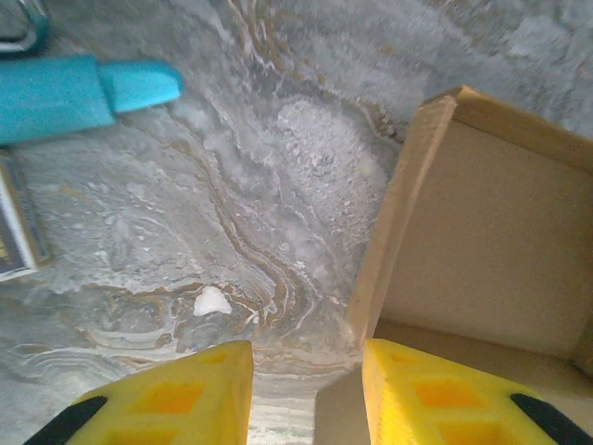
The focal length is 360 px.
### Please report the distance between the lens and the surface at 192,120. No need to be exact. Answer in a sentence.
Measured from the camera, the surface at 192,120 is 201 millimeters away.

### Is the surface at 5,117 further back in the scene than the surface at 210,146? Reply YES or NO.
NO.

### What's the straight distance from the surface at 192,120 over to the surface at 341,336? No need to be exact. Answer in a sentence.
distance from the surface at 192,120 to the surface at 341,336 is roughly 162 millimeters

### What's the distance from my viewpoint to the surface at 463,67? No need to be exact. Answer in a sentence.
Measured from the camera, the surface at 463,67 is 246 millimeters away.

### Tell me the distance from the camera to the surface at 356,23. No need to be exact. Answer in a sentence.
The surface at 356,23 has a depth from the camera of 222 millimeters.

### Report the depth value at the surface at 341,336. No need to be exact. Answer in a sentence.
In this image, the depth of the surface at 341,336 is roughly 240 millimeters.

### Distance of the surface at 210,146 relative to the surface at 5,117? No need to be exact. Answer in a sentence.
The distance of the surface at 5,117 from the surface at 210,146 is about 91 millimeters.

